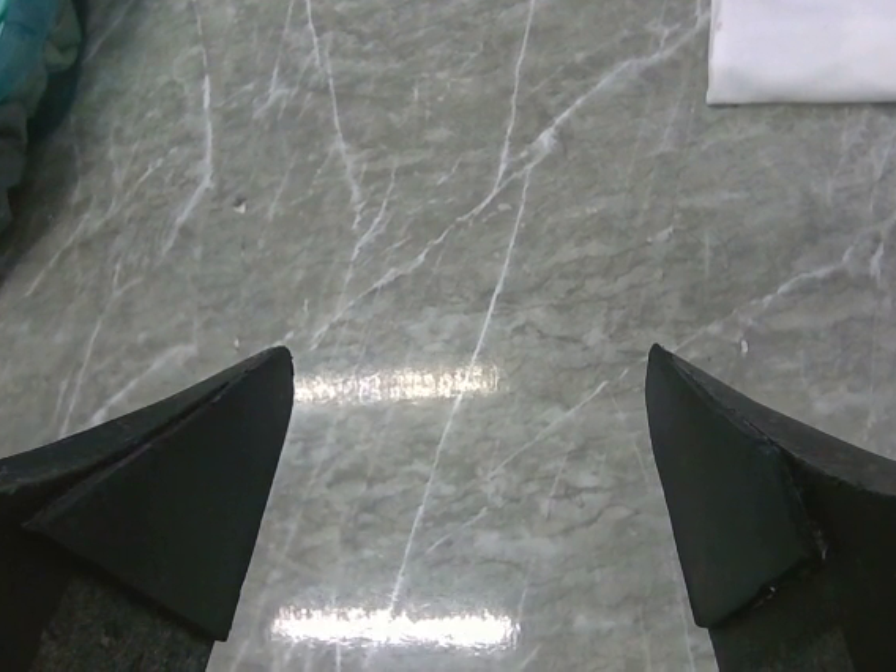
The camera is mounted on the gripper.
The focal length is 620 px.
Query: if the hand moves 0.6 meters straight ahead, does it still fall short of the cloth located at (841, 8)
Write 1 for yes and 0 for no.
Result: 0
Query: left or right of the jaws: the cloth located at (841, 8)
Tell me briefly.
Result: Looks like right.
